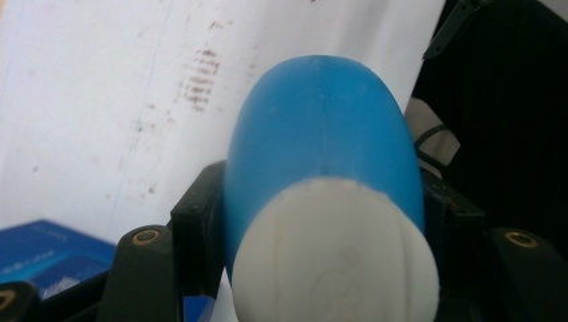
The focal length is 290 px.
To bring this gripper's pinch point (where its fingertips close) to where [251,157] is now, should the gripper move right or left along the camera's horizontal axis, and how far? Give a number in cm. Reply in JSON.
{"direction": "left", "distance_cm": 1.8}

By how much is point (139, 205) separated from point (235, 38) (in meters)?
0.24

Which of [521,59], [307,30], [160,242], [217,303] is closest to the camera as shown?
[160,242]

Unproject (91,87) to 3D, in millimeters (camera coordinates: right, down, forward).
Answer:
(-238, -91, 357)

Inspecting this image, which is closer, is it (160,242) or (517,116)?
(160,242)

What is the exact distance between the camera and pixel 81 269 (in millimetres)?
298

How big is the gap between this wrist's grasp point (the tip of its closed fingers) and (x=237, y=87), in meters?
0.26

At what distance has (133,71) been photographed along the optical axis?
352 mm

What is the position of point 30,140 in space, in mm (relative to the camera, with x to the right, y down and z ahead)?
(-324, -27, 367)

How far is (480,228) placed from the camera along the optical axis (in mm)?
70

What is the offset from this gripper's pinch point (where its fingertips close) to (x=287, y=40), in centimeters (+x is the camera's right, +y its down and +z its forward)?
(-0.6, -14.9, 22.7)

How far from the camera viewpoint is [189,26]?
345mm

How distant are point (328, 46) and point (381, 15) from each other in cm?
6.9

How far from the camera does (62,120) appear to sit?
363 mm

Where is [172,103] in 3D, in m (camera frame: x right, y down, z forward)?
(-0.136, -0.070, 0.352)

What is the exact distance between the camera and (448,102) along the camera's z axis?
0.49 m

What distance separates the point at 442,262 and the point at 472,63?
1.536 feet

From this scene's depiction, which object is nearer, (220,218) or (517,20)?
(220,218)

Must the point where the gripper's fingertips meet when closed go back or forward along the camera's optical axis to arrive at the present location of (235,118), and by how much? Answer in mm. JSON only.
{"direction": "forward", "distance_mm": 235}

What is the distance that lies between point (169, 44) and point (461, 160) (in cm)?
46.7

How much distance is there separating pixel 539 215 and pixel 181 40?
47.2 cm

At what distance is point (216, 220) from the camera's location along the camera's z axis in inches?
3.03

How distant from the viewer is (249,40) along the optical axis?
13.47 inches

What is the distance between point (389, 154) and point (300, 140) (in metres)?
0.02

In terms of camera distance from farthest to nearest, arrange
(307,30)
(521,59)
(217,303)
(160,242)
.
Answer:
(521,59), (217,303), (307,30), (160,242)

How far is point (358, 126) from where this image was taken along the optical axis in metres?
0.07
